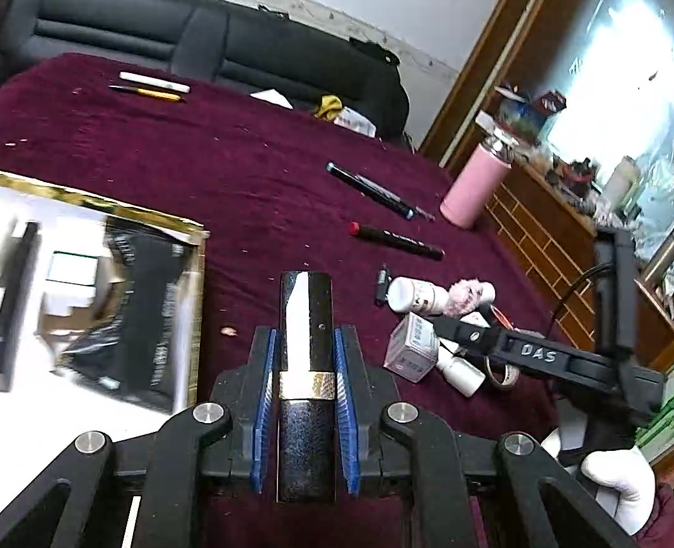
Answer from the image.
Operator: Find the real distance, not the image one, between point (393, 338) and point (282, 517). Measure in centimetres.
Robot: 18.6 cm
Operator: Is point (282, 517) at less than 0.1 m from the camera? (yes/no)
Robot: No
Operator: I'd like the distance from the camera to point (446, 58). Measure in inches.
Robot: 67.0 in
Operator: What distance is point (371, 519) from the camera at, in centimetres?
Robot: 21.0 cm
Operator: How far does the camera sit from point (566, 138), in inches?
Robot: 48.2 in
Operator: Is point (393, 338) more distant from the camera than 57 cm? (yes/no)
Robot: No
